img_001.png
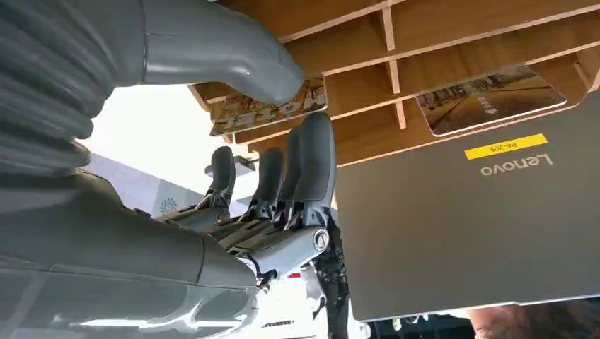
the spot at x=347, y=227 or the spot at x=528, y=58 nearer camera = the spot at x=528, y=58
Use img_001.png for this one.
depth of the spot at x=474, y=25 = 5.6 inches
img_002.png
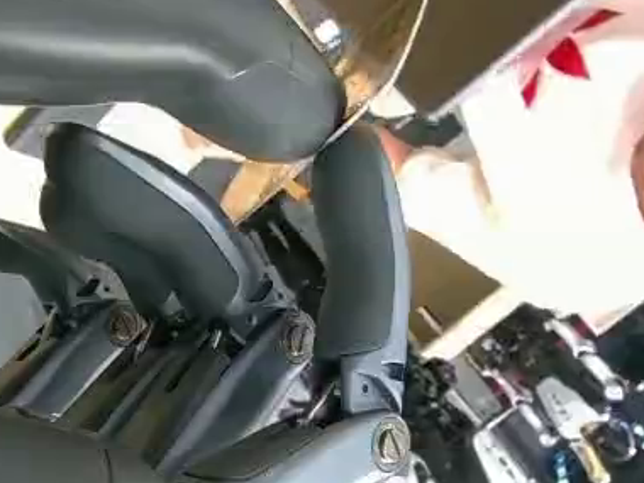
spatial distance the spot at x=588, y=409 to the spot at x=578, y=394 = 4.2 inches
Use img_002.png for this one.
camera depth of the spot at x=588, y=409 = 153.6 inches
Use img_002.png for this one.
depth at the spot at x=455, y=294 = 101.8 inches
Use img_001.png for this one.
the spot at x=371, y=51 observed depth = 5.9 inches
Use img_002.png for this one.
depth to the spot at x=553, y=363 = 161.5 inches
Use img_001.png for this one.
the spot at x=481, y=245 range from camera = 10.5 inches
